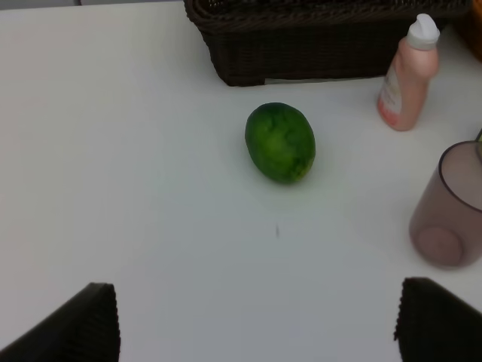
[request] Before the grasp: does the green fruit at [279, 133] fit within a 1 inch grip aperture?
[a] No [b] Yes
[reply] [a] No
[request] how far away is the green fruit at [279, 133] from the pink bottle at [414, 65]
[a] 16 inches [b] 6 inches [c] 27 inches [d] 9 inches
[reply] [b] 6 inches
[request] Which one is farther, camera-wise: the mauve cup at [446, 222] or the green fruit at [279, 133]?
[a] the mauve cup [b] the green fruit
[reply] [b] the green fruit
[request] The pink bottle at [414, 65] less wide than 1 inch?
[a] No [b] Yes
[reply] [a] No
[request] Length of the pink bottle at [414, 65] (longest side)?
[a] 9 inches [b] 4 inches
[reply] [b] 4 inches
